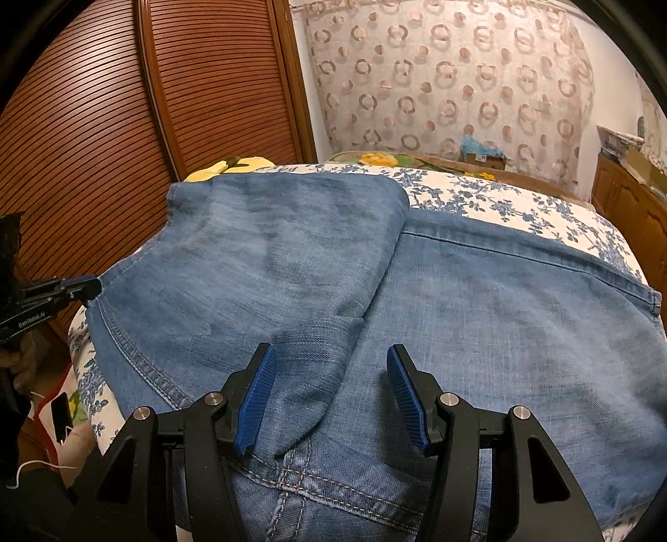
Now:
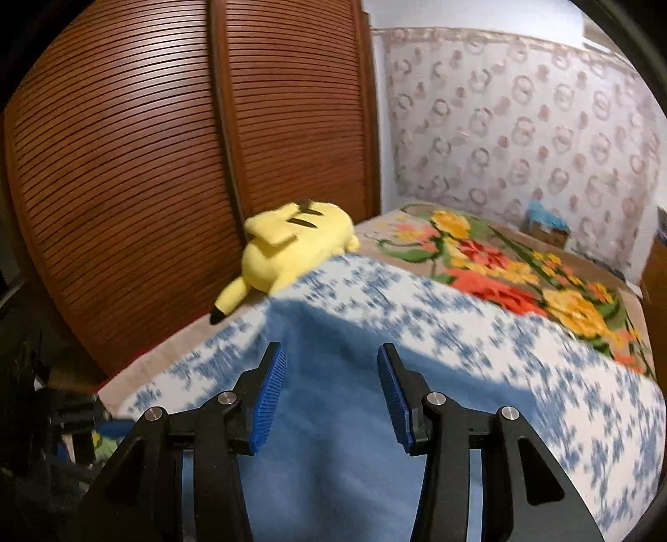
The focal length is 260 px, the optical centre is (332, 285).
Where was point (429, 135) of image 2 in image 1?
[354, 94]
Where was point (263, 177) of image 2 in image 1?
[194, 146]
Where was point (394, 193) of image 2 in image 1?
[329, 153]
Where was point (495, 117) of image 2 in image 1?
[415, 66]
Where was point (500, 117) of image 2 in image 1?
[421, 66]
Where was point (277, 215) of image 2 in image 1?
[209, 171]
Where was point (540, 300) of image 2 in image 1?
hidden
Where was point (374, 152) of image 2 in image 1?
[297, 113]
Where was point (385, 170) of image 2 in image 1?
[318, 135]
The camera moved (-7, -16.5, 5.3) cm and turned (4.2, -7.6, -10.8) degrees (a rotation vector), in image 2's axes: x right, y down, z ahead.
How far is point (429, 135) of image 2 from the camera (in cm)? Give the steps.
Same point in image 1: (354, 94)
Lens distortion: too large to triangulate
Depth ≈ 161.6 cm
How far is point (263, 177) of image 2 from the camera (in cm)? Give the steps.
Same point in image 1: (194, 146)
Lens distortion: too large to triangulate
Depth ≈ 77.2 cm
